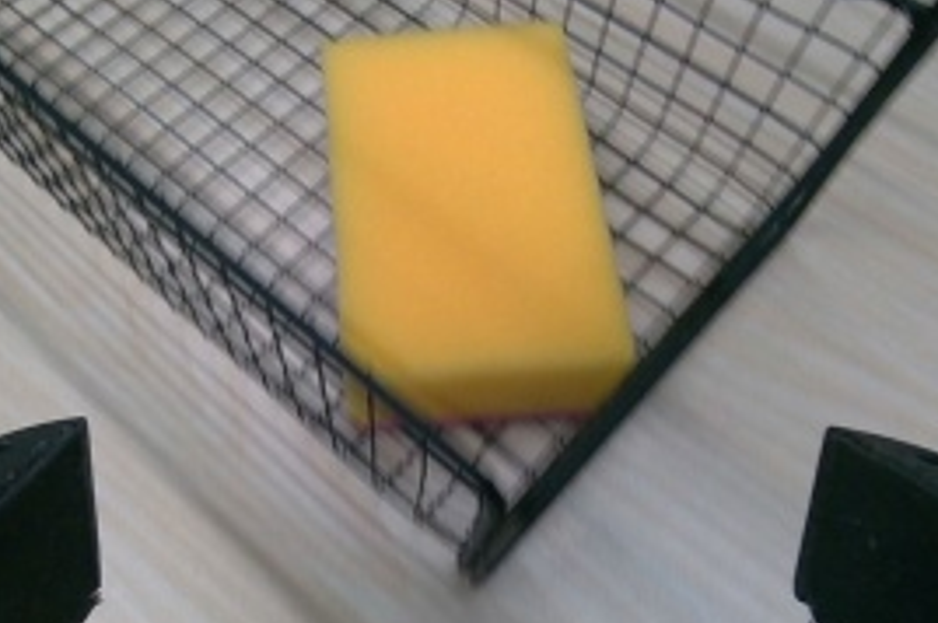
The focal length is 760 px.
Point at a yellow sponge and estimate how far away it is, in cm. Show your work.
Position in the image: (481, 292)
Opposite edges: (337, 234), (602, 215)
Size in the image = sqrt((602 - 337)^2 + (234 - 215)^2) = 266 px
Physical size: about 6.7 cm
Distance = focal length * physical size / size in the image = 760 * 6.7 / 266 = 19.1 cm
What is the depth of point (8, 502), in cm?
6.9
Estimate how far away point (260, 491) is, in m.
0.200
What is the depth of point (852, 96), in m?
0.246
